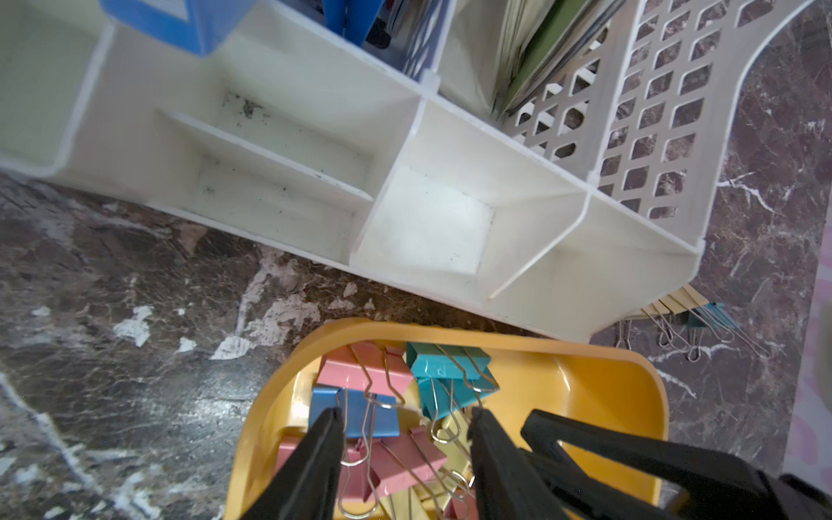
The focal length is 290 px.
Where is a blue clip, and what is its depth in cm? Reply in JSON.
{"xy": [327, 396], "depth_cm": 16.6}
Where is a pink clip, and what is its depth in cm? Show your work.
Pixel: (397, 456)
Edges: (372, 470), (438, 448)
Span in pixels = sqrt((438 - 372)^2 + (470 - 448)^2) = 70 px
Physical span: about 4.1 cm
Depth = focal length * physical span / span in pixels = 290 * 4.1 / 70 = 17.0 cm
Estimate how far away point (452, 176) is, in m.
0.154
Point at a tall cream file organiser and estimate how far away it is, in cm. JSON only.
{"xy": [391, 159], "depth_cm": 11.3}
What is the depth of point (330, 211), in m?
0.162
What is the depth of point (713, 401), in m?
0.311
